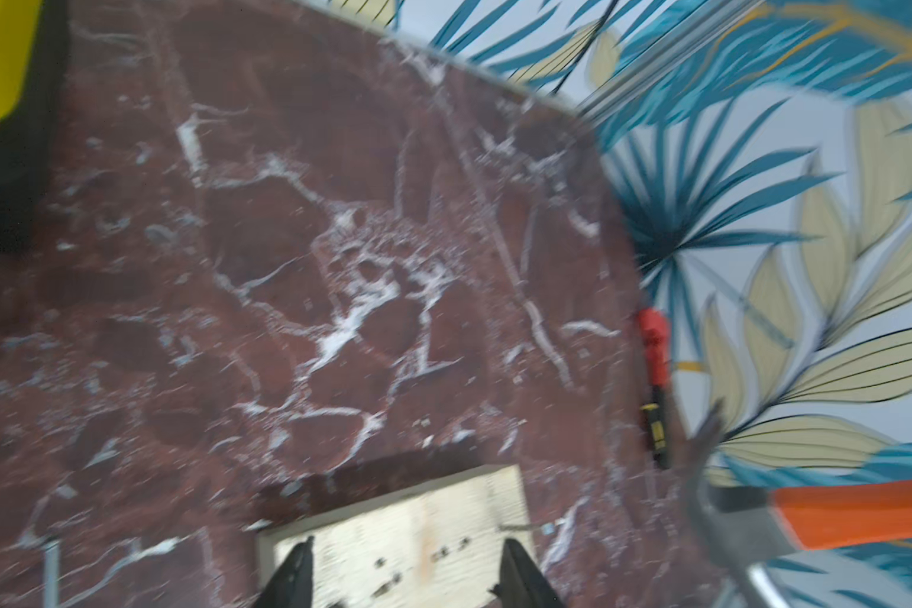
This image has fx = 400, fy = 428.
The forward offset of the pale wooden board at pixel 397,528 from the gripper's fingertips along the gripper's pointing direction is 0.11 m.
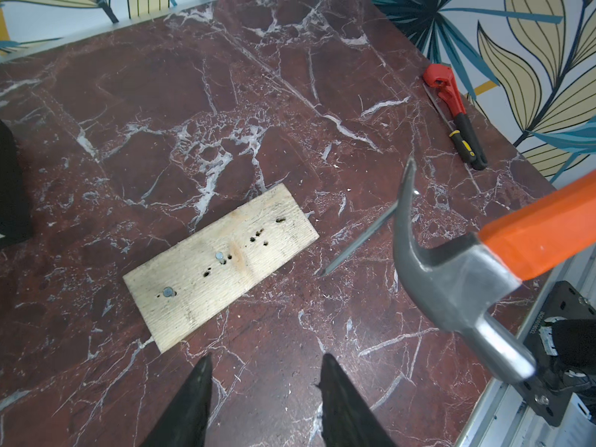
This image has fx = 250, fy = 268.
The forward offset of the wooden board at pixel 265,231 from the gripper's fingertips along the gripper's pointing direction is 0.19 m.
